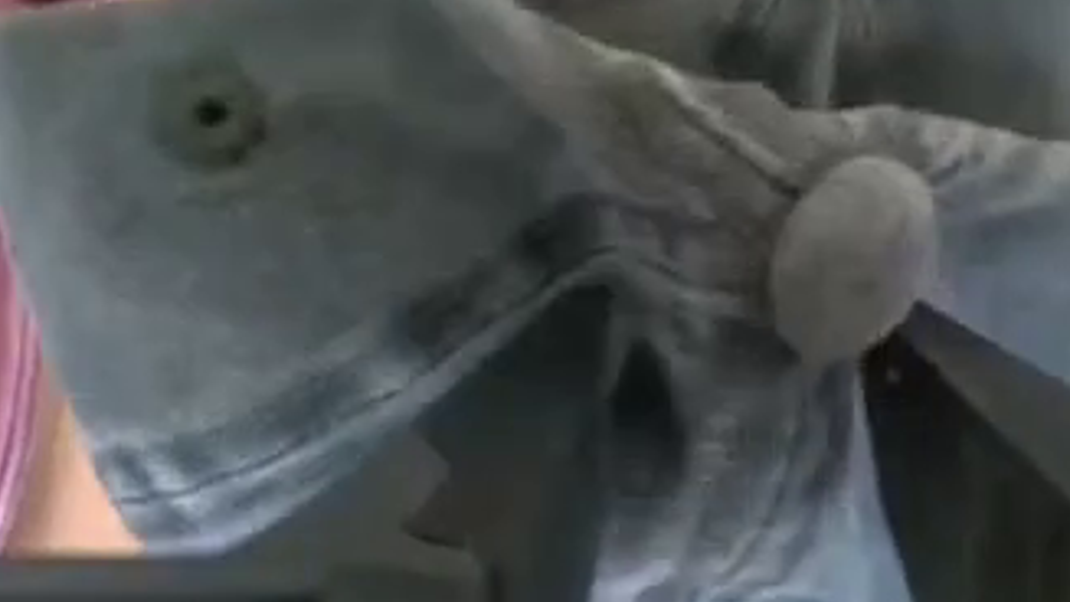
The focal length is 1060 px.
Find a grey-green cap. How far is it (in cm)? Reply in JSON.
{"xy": [554, 152], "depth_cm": 9.7}
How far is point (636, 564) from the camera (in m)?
0.098
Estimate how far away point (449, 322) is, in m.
0.097
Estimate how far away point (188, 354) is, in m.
0.097
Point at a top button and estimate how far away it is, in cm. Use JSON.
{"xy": [849, 256], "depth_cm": 9.1}
